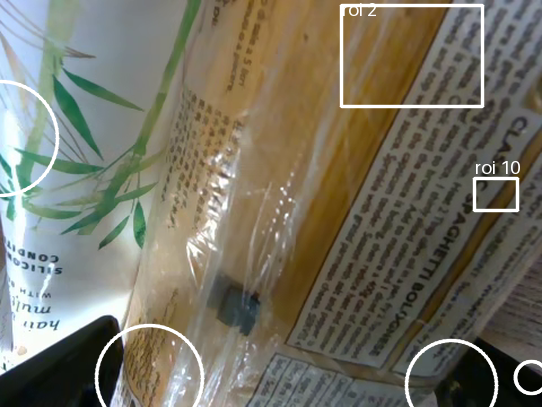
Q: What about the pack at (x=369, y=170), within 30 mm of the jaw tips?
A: Nope
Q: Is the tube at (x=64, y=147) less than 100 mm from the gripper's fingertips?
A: Yep
